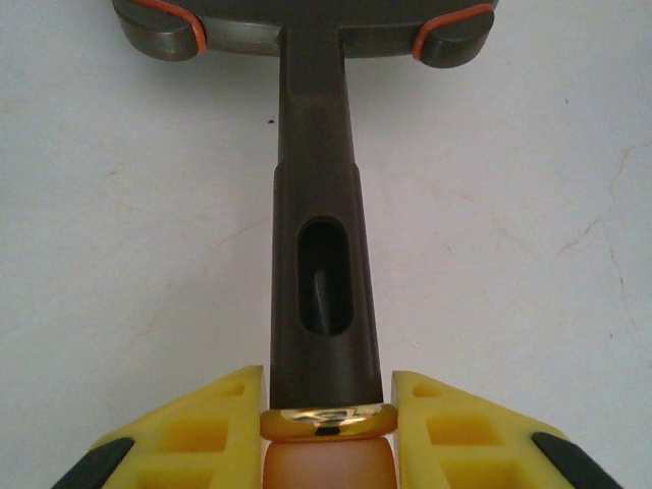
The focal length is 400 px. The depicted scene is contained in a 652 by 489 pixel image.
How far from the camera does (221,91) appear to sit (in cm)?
15.8

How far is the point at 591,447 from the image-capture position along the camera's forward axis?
0.191 metres

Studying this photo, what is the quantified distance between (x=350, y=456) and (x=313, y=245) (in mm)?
44

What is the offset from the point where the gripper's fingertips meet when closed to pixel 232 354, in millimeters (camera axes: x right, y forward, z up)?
(-35, 51, -5)

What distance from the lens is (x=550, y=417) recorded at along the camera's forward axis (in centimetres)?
18.6

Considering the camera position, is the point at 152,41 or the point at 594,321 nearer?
the point at 152,41

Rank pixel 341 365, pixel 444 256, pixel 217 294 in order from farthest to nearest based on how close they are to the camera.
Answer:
pixel 444 256
pixel 217 294
pixel 341 365

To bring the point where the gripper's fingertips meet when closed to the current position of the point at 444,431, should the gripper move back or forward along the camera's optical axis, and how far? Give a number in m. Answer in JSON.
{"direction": "back", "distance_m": 0.025}

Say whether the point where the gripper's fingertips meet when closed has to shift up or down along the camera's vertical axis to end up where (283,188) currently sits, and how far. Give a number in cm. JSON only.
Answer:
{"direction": "up", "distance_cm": 4.8}

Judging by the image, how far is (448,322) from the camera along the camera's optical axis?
17.5 cm

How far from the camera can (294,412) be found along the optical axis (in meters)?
0.076

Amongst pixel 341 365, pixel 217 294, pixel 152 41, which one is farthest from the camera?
pixel 217 294

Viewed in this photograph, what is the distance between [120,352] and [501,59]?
8.76 inches

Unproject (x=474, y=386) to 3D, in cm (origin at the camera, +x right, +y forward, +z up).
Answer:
(6.5, 17.5, -6.3)

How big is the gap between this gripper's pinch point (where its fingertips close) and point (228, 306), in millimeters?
66

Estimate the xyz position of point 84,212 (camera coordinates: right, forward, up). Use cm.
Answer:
(-8.3, 13.6, 1.1)

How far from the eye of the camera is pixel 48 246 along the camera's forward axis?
13.1cm

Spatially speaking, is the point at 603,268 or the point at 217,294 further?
the point at 603,268

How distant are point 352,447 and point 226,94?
0.136 m

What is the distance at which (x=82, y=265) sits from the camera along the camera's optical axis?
13.3 cm

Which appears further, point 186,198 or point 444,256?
point 444,256

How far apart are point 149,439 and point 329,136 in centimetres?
7.6

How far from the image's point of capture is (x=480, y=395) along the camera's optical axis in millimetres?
175

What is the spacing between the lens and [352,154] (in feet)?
0.341

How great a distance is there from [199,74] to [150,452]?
136mm

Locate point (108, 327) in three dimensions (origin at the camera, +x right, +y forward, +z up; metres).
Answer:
(-0.073, 0.133, -0.028)
